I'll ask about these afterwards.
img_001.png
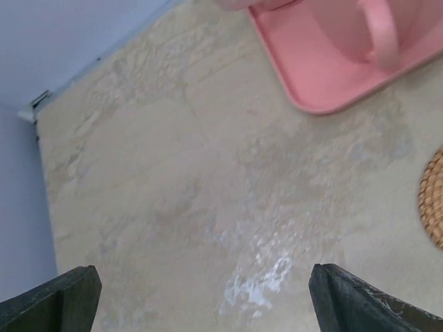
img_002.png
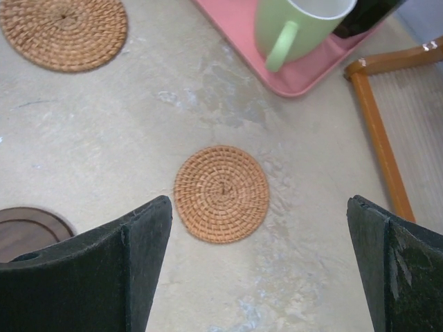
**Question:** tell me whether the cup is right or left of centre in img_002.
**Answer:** right

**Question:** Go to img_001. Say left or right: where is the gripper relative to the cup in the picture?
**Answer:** left

